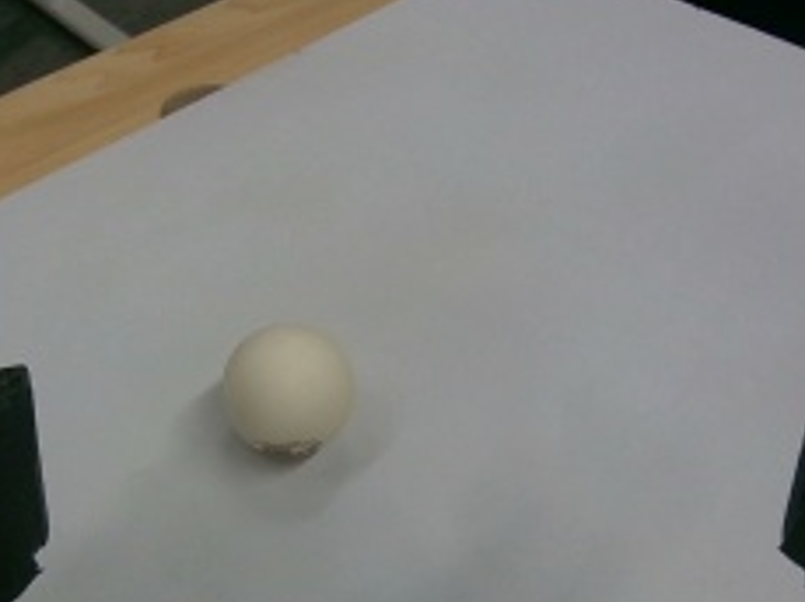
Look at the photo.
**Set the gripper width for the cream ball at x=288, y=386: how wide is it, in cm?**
Just about 3.8 centimeters.

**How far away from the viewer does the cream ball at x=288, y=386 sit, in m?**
About 0.217 meters.

